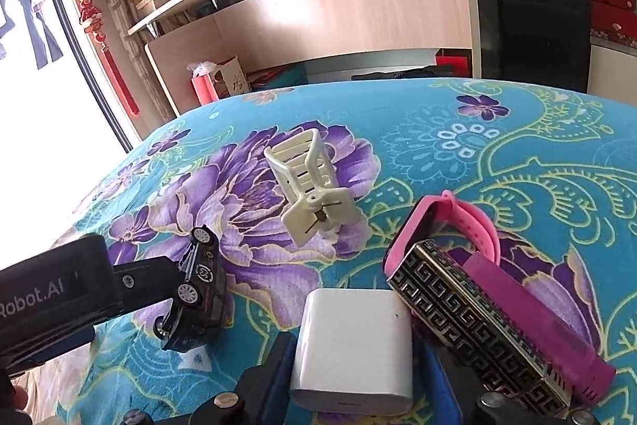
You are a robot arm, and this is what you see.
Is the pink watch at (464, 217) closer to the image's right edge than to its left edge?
yes
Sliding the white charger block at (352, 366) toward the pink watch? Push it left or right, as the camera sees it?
right
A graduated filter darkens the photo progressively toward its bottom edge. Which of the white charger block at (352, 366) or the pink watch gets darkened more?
the white charger block
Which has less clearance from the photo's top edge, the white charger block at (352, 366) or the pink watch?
the pink watch
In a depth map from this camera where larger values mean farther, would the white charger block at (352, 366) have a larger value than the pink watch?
no
